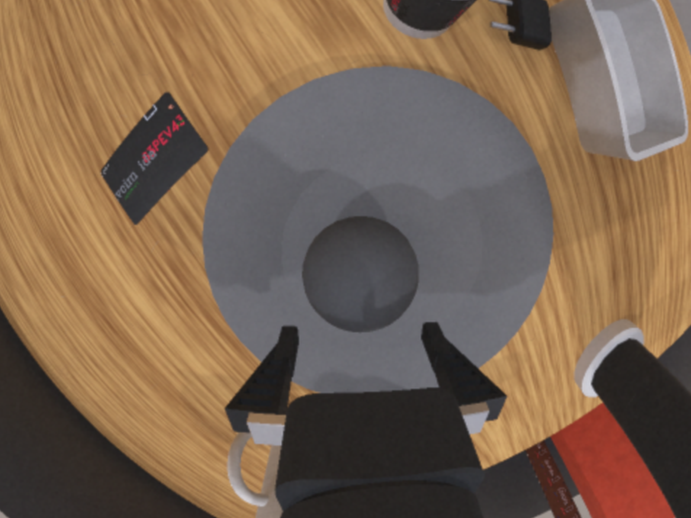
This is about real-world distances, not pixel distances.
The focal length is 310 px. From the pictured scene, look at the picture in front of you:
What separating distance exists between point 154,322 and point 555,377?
376mm

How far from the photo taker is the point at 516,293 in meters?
0.197

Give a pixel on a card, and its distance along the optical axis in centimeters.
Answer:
[153, 157], 17.7 centimeters

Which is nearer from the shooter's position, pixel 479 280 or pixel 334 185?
pixel 334 185

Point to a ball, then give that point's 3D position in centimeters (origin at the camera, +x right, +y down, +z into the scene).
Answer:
(360, 273), at (0.7, 0.6, 13.7)

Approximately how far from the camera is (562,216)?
189 mm

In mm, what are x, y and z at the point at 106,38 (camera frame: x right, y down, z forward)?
(-179, -161, 142)

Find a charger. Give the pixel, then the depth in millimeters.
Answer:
[526,21], 124 millimeters

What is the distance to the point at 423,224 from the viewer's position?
0.189 metres

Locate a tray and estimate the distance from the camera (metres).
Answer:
(632, 68), 0.137 metres

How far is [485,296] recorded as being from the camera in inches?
8.03

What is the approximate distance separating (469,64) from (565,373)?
11.51 inches

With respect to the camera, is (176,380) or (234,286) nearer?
(234,286)

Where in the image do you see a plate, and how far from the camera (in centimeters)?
(398, 176), 17.9 centimeters

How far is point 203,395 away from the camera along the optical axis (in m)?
0.258

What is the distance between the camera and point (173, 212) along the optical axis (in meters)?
0.193

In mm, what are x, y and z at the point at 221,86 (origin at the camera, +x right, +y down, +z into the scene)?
(-77, -106, 162)

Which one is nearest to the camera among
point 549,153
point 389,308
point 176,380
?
point 389,308

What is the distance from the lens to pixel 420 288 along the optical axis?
206 millimetres

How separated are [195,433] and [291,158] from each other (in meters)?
0.309

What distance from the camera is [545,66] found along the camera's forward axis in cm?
15.0

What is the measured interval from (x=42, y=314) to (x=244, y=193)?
31.4 cm
